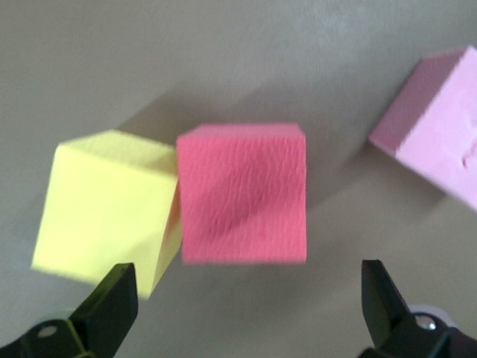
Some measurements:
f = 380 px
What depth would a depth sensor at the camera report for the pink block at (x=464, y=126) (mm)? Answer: 172
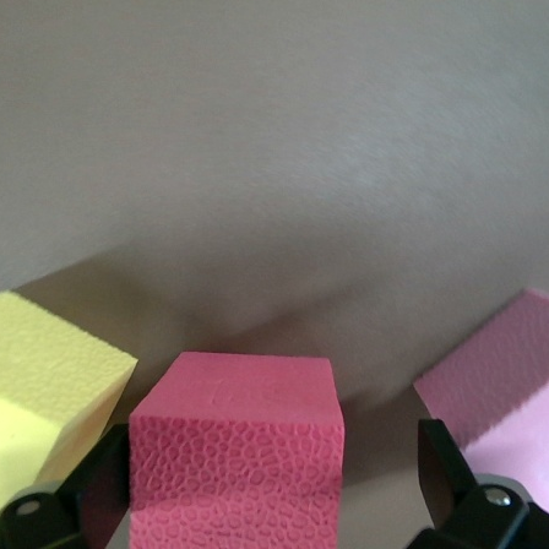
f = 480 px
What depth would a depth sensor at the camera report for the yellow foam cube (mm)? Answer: 139
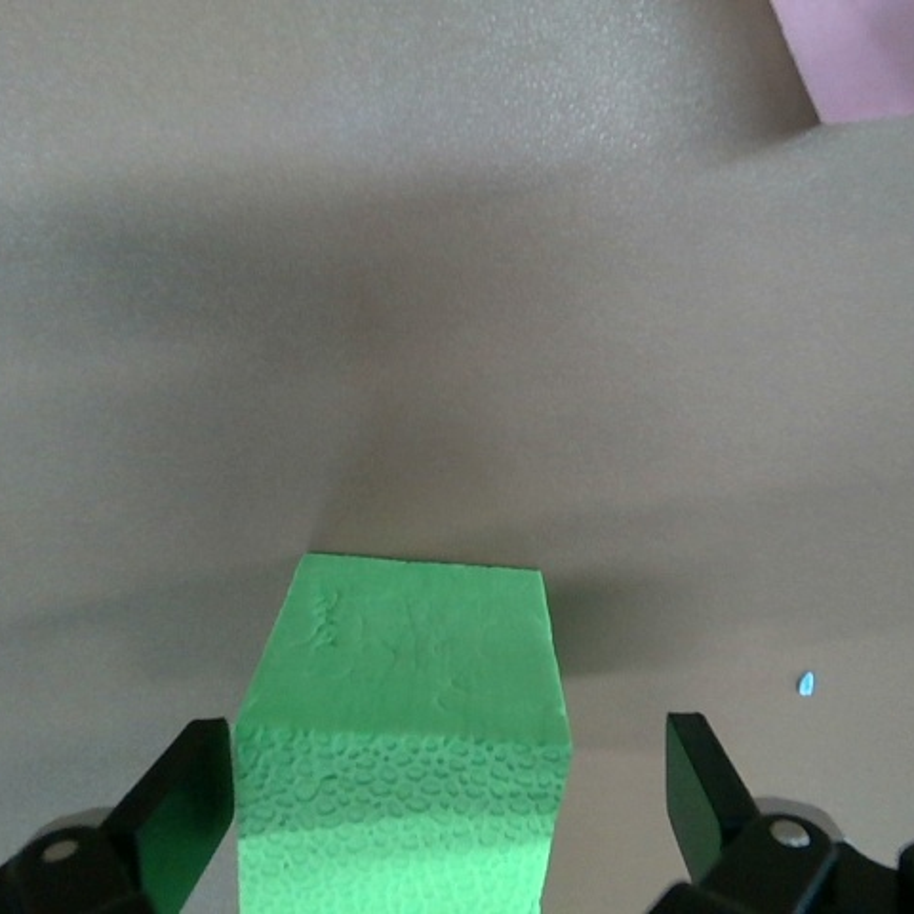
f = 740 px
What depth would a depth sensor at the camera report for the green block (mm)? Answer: 128
